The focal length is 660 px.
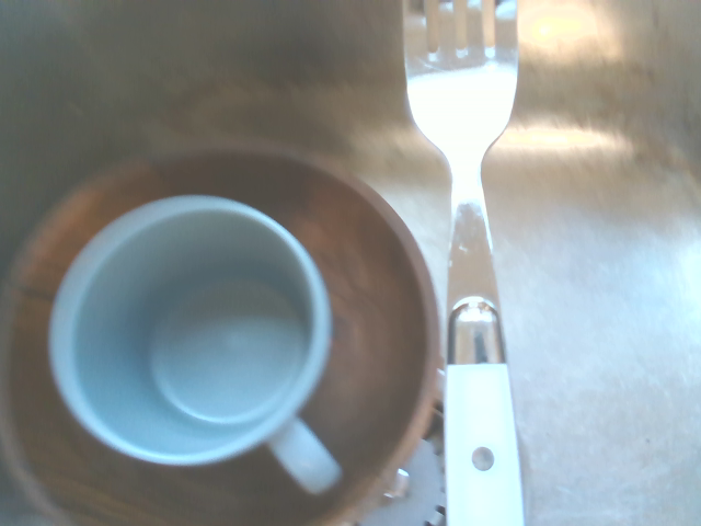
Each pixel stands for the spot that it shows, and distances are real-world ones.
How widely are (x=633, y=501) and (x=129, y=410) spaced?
0.222 meters

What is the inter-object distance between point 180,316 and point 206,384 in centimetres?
3.4

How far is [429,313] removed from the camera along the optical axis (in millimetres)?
277

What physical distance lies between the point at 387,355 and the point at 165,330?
0.102 m

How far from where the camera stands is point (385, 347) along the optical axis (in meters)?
0.304

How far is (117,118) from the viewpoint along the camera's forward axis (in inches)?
14.09

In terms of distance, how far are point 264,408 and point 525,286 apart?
13.9 cm

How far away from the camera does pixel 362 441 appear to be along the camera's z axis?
0.292m

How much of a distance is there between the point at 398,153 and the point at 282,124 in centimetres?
6.6

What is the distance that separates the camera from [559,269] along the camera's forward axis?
0.330 metres

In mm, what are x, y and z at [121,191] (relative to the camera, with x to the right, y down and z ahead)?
(-102, -29, 297)

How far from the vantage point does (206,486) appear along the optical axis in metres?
0.297

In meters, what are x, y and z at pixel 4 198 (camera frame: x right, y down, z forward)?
(-0.176, -0.029, 0.340)

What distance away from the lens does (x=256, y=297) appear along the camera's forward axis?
0.309m

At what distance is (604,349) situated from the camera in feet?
1.043

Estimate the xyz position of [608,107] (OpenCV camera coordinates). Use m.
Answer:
(0.133, -0.077, 0.346)

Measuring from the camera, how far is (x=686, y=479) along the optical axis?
0.301 m

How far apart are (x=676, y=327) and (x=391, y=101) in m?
0.182
